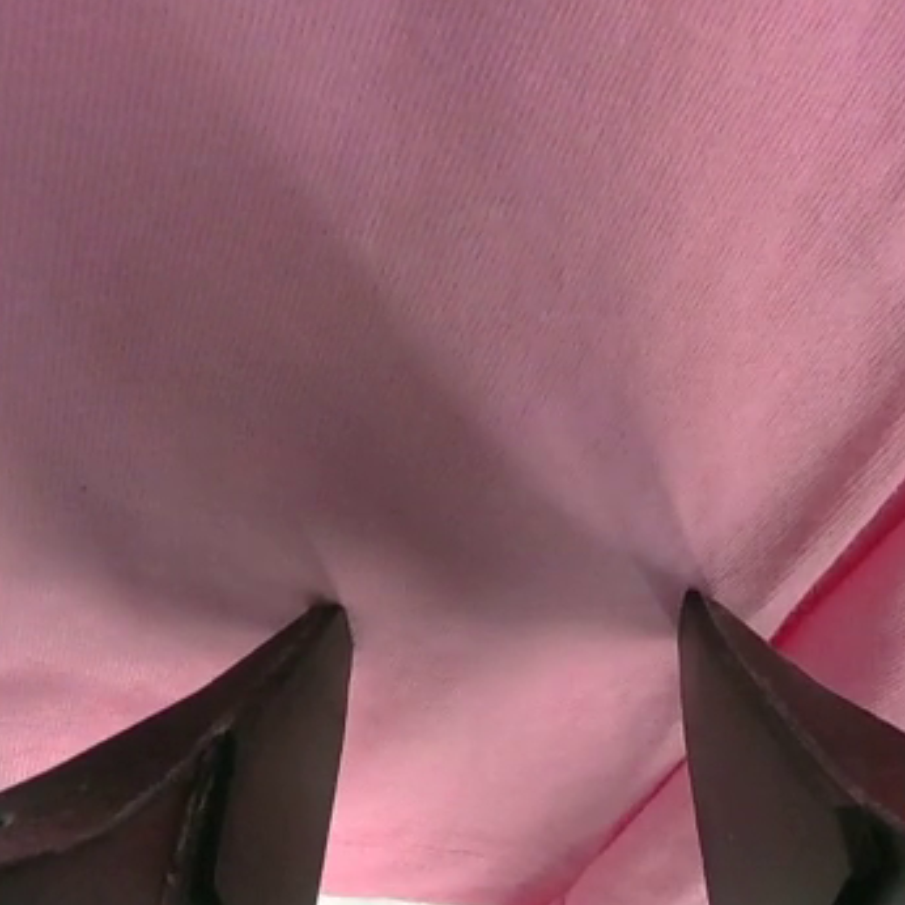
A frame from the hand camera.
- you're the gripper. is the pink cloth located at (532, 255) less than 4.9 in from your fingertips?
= yes
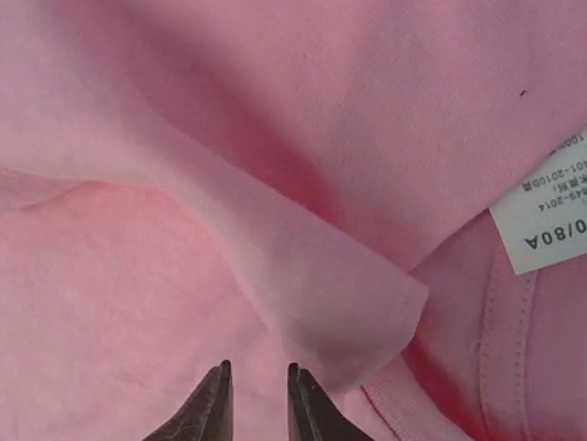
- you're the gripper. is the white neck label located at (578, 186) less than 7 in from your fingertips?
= yes
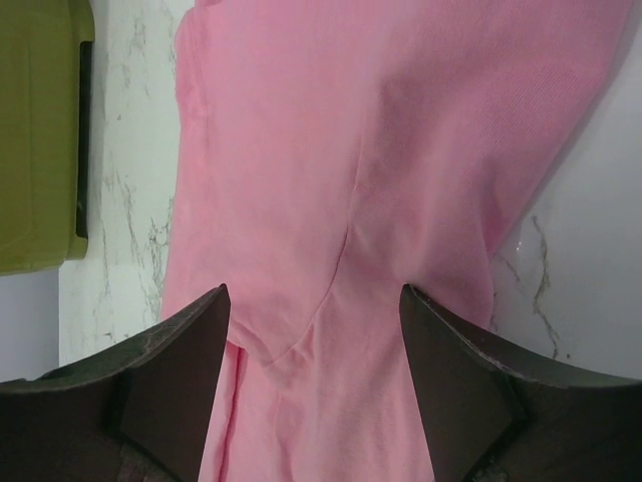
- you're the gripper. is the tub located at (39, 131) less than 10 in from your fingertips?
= no
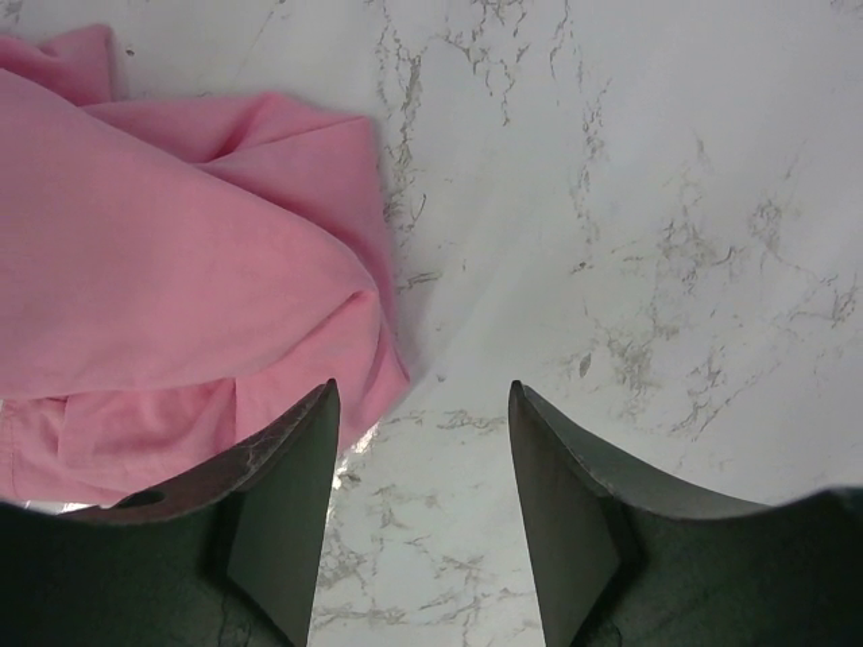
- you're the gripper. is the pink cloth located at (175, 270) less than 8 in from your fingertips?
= yes
